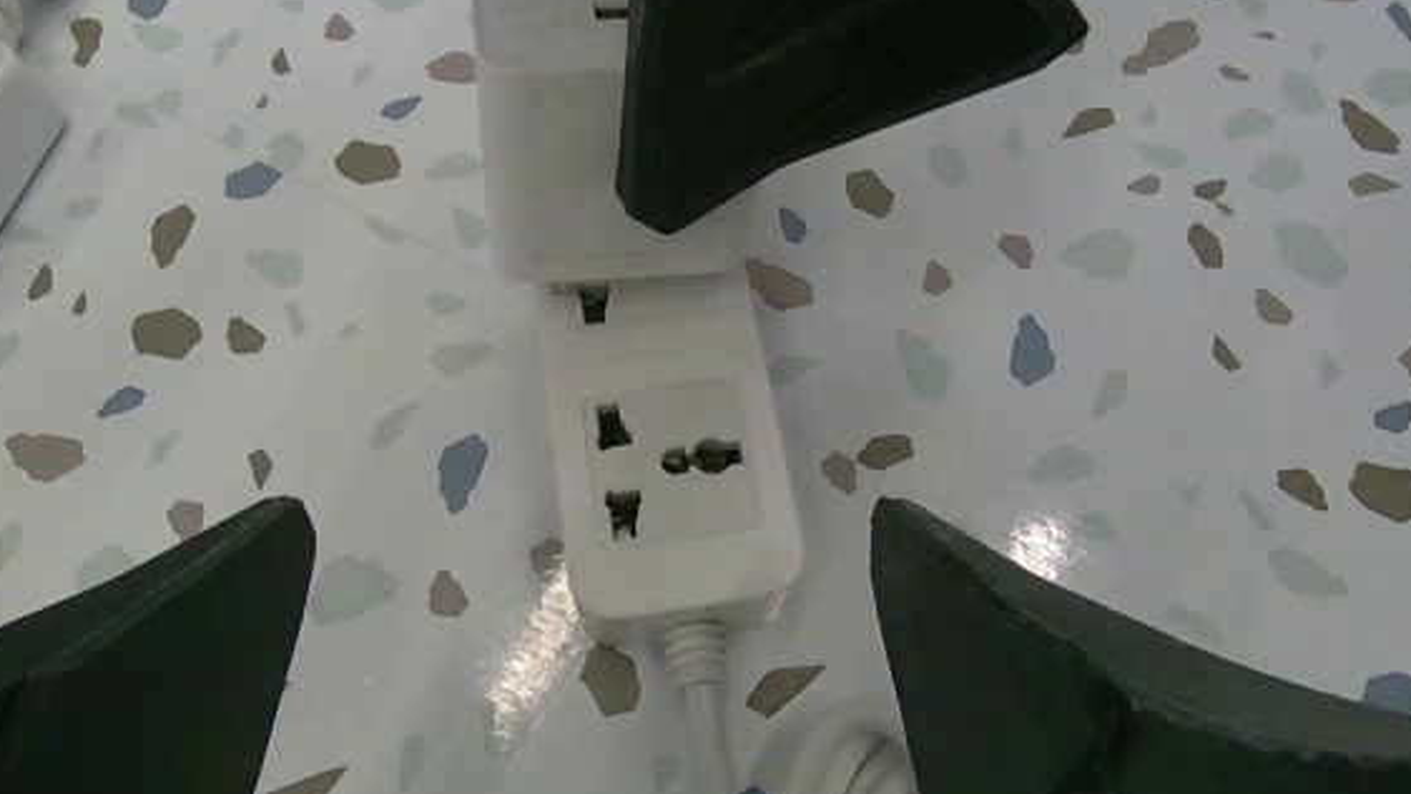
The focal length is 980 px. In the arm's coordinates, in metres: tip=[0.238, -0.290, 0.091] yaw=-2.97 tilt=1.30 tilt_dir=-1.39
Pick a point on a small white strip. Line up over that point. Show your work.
Small white strip: at (686, 566)
Going straight down, the gripper lands at: (609, 596)
Error right in the picture ≈ 0.015 m
Error up in the picture ≈ 0.005 m
Picture right, in the arm's axes = (cos(yaw), sin(yaw)) = (cos(-2.97), sin(-2.97)) = (-0.985, -0.171)
Picture up, in the arm's axes = (-sin(yaw), cos(yaw)) = (0.171, -0.985)
Move = error right · picture right + error up · picture up = 0.015 · (-0.985, -0.171) + 0.005 · (0.171, -0.985) = (-0.014, -0.007) m
Goal = tip + move = (0.238, -0.290) + (-0.014, -0.007) = (0.224, -0.297) m
Distance to move = √((-0.014)² + (-0.007)²) = 0.016 m
Lined up already (within 0.02 m)? 0.016 < 0.02, so yes
